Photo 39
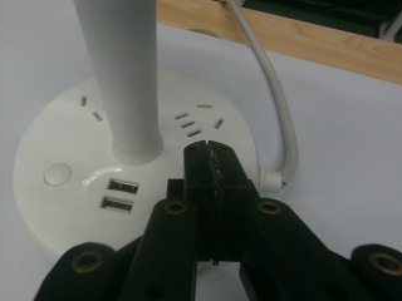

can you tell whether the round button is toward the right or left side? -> Left.
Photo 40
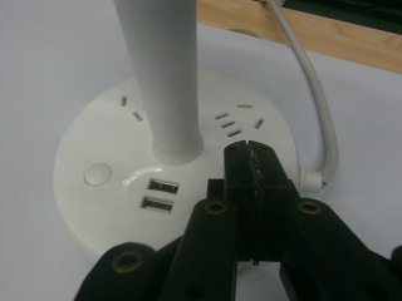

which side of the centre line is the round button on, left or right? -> Left.
